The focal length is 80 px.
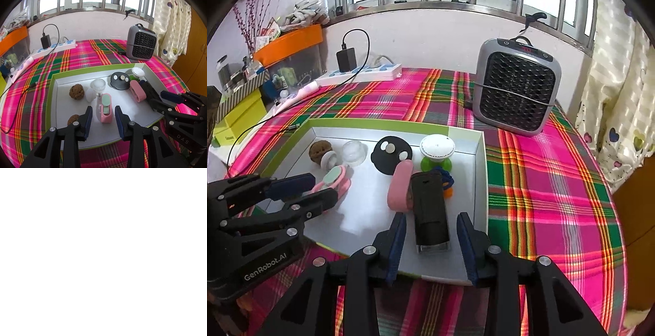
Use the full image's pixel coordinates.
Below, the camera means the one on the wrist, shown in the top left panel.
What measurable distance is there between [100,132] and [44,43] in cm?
41.6

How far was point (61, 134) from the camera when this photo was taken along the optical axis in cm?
6.1

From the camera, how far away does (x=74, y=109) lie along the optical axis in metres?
0.14

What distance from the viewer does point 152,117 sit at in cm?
13.3

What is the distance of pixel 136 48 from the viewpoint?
0.23 m

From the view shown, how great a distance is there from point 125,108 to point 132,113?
0.02m

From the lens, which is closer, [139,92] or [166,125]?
[166,125]

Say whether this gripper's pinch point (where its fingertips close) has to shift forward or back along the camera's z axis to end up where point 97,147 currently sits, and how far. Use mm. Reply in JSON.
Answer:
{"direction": "back", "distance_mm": 57}

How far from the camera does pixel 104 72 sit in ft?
0.61

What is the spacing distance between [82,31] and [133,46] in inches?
14.13

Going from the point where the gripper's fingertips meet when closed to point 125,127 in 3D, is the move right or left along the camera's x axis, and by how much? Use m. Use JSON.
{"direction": "right", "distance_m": 0.022}

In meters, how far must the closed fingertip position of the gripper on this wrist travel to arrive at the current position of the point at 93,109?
0.02

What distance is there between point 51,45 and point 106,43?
289mm

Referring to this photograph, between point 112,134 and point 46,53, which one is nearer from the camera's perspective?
point 112,134

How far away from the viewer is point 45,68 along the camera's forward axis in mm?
214

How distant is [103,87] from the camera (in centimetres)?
15.9

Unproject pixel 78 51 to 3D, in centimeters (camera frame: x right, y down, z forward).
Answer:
(-10.0, -14.6, 28.9)

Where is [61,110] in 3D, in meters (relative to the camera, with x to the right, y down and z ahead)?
(-0.081, 0.044, 0.132)

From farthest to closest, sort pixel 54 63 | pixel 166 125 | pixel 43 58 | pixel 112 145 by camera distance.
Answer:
pixel 43 58
pixel 54 63
pixel 112 145
pixel 166 125

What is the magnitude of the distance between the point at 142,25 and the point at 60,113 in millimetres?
385

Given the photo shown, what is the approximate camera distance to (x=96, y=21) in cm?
36.6

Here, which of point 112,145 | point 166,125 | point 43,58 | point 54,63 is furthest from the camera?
point 43,58

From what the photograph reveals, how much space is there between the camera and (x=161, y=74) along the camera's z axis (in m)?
0.24

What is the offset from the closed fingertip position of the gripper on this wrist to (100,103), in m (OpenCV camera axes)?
(-0.006, -0.004, 0.020)

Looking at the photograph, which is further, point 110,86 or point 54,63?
point 54,63

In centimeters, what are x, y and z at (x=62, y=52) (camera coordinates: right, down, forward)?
(-18.0, -15.4, 28.9)

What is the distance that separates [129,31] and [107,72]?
0.554 ft
